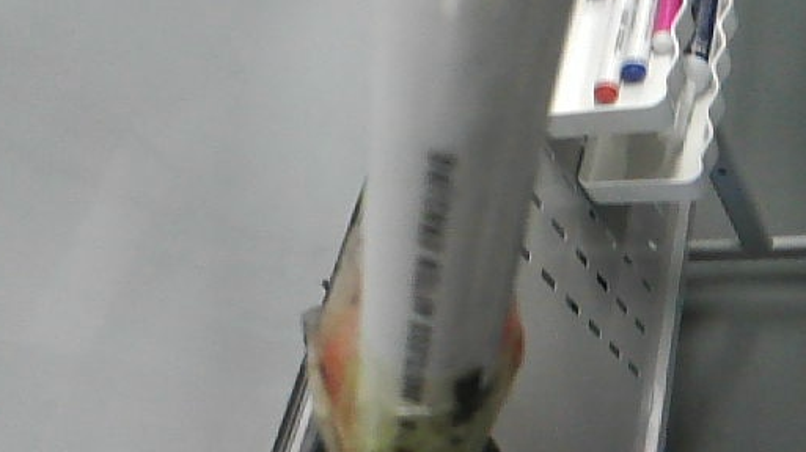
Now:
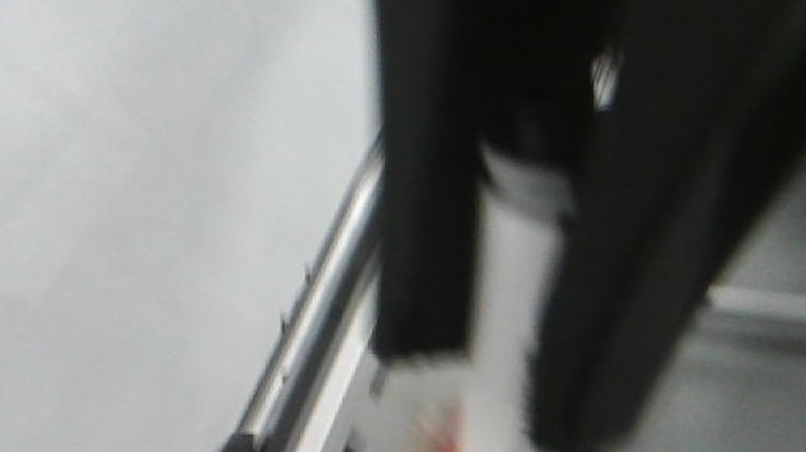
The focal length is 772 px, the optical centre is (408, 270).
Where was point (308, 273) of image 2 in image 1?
[324, 286]
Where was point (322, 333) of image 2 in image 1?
hidden
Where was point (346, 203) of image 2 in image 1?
[354, 205]
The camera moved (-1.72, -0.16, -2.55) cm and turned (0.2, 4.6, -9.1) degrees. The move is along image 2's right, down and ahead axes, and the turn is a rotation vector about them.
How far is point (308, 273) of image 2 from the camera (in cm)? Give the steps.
In image 1: (324, 286)
Lens distortion: small
Corrected for the turn = (324, 286) rotated by (-0.2, -4.6, 9.1) degrees = (259, 270)
Parallax in x = 259 - 308 = -49 px
Pixels from centre = 259 - 408 = -149 px
Depth = (focal length × move right - pixels from centre × move ahead) / parallax = (772 × (-1.72) - (-149) × (-2.55)) / (-49) = (-1327.84 - 379.95) / (-49) = -1707.79 / (-49) = 34.9 cm
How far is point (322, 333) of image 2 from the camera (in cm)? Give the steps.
In image 1: hidden, so can't triangulate
Depth by eye ≈ 36.8 cm
